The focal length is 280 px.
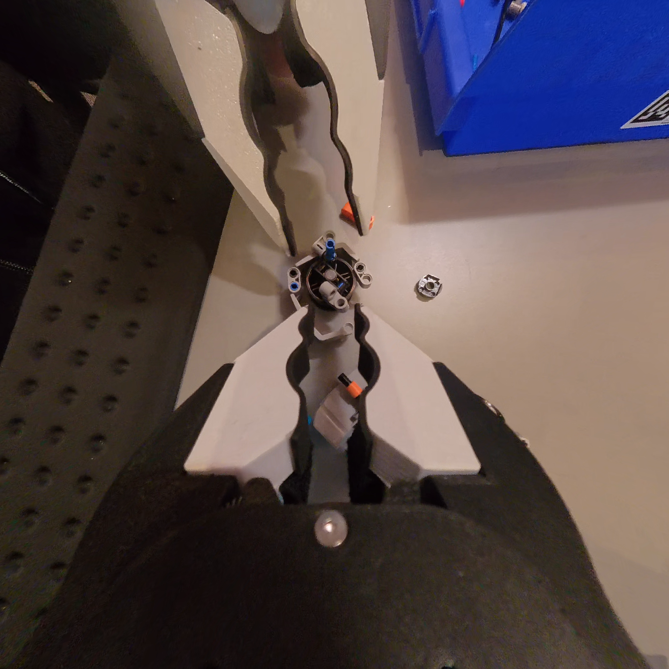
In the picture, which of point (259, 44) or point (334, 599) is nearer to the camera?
point (334, 599)

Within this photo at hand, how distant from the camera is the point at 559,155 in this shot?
207 millimetres

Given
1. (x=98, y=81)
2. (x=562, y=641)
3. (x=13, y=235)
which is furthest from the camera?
(x=98, y=81)

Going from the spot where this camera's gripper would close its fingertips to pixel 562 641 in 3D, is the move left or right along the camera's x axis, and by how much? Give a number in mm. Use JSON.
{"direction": "right", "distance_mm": 31}

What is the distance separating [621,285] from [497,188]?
0.354 ft

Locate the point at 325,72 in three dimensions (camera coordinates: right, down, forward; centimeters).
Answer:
(-0.4, -10.4, 11.1)

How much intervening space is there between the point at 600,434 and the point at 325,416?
0.18 m

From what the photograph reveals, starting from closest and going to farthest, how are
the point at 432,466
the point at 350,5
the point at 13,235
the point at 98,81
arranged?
the point at 432,466, the point at 350,5, the point at 13,235, the point at 98,81

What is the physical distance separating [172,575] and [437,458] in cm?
5.4

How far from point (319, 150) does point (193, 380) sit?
18.4 cm

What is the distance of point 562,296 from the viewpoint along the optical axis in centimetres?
19.2

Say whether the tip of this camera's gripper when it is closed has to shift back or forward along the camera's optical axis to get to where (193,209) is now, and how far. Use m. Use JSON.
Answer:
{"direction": "forward", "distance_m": 0.026}

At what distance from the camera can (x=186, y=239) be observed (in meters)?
0.18

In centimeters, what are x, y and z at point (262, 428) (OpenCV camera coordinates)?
(-1.8, 2.4, 7.2)

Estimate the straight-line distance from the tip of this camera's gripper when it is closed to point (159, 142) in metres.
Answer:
0.16

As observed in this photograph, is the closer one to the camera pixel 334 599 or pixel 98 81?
pixel 334 599

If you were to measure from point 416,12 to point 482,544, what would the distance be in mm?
286

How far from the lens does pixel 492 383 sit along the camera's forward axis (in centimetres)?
18.4

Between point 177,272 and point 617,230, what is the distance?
301mm

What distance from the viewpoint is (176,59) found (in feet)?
0.35

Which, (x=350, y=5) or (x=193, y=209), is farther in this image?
(x=193, y=209)

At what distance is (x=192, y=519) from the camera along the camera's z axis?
0.177ft

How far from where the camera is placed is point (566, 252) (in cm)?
19.7

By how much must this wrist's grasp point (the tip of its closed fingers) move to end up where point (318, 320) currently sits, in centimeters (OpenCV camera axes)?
(-1.1, 0.6, 3.1)

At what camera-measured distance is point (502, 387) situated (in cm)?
18.4

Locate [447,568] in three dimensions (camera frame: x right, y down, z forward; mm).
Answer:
(18, 37, 45)

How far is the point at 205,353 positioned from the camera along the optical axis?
0.18 m
